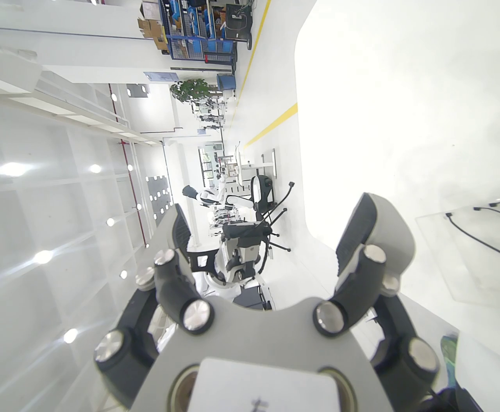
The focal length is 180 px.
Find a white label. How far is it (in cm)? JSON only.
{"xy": [226, 385], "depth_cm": 4.1}
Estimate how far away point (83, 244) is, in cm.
403.5
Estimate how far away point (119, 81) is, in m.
4.502
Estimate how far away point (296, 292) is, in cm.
263.7
